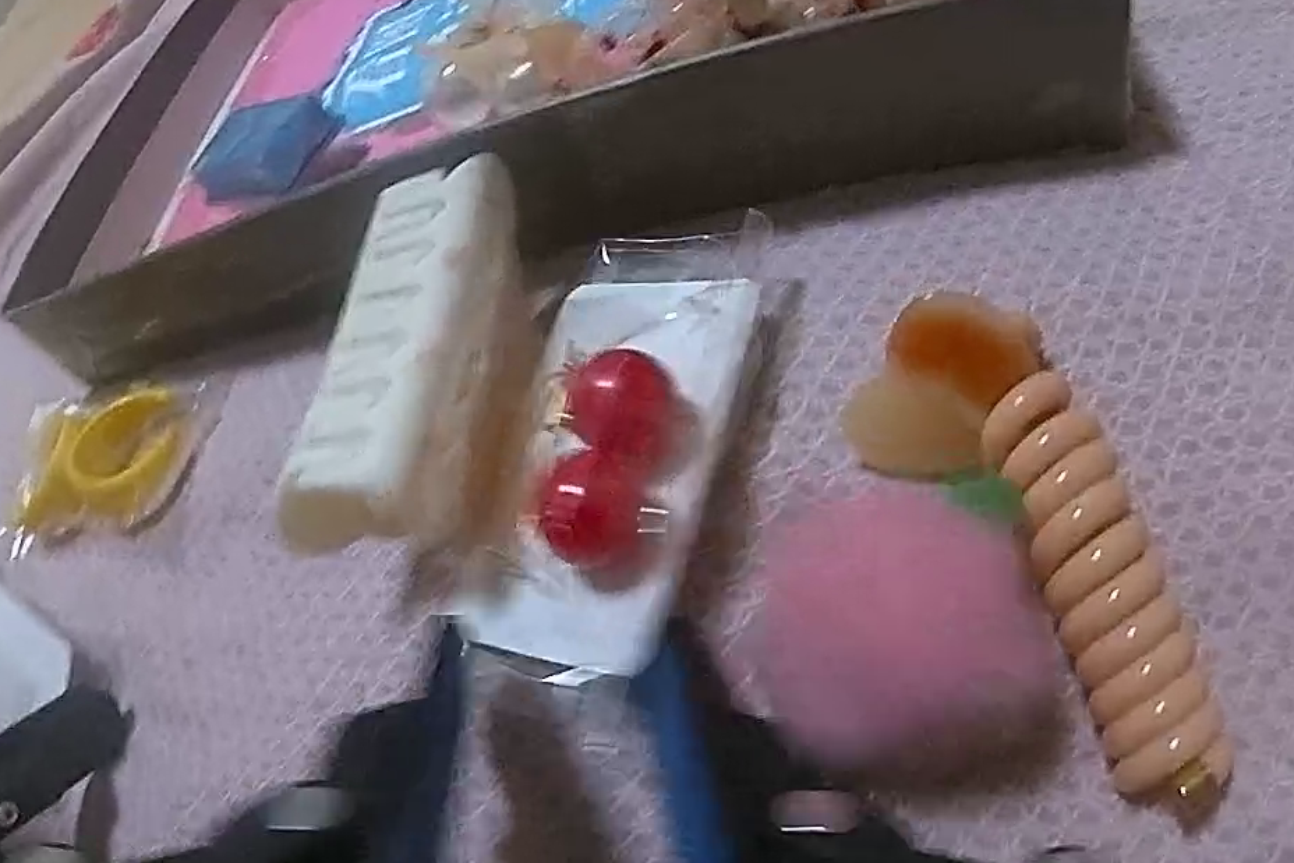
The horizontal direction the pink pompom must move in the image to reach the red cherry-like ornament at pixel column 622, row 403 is left.
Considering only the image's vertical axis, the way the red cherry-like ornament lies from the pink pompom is up.
